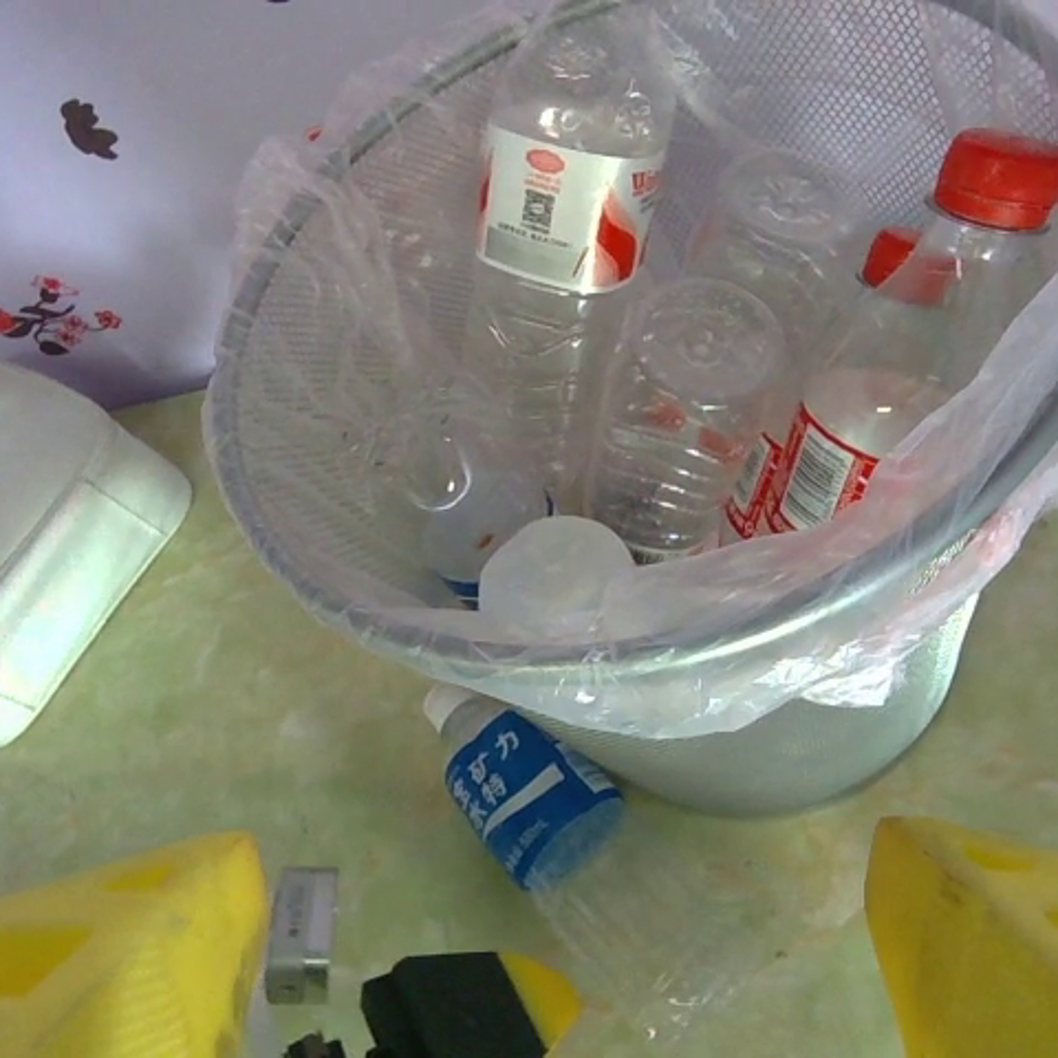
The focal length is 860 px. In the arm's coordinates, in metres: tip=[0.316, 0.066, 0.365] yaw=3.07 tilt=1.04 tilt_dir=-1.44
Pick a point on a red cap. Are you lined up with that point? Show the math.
Red cap: pixel (999, 177)
Going straight down, the gripper lands at: (840, 1020)
Offset right in the picture: about 0.096 m
Offset up in the picture: about 0.172 m
Picture right, in the arm's axes = (cos(yaw), sin(yaw)) = (cos(3.07), sin(3.07)) = (-0.997, 0.072)
Picture up, in the arm's axes = (-sin(yaw), cos(yaw)) = (-0.072, -0.997)
Move = offset right * picture right + offset up * picture up = 0.096 * (-0.997, 0.072) + 0.172 * (-0.072, -0.997) = (-0.108, -0.165) m
New position = tip + move = (0.316, 0.066) + (-0.108, -0.165) = (0.208, -0.099) m
Length of the move = sqrt((-0.108)^2 + (-0.165)^2) = 0.197 m
Lined up (within 0.02 m)? 0.197 >= 0.02, so no
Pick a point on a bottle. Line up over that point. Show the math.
Bottle: pixel (583, 104)
Going straight down, the gripper lands at: (840, 1020)
Offset right in the picture: about -0.011 m
Offset up in the picture: about 0.265 m
Picture right, in the arm's axes = (cos(yaw), sin(yaw)) = (cos(3.07), sin(3.07)) = (-0.997, 0.072)
Picture up, in the arm's axes = (-sin(yaw), cos(yaw)) = (-0.072, -0.997)
Move = offset right * picture right + offset up * picture up = -0.011 * (-0.997, 0.072) + 0.265 * (-0.072, -0.997) = (-0.008, -0.265) m
New position = tip + move = (0.316, 0.066) + (-0.008, -0.265) = (0.308, -0.199) m
Length of the move = sqrt((-0.008)^2 + (-0.265)^2) = 0.265 m
Lined up to begin with (within 0.02 m)? 0.265 >= 0.02, so no
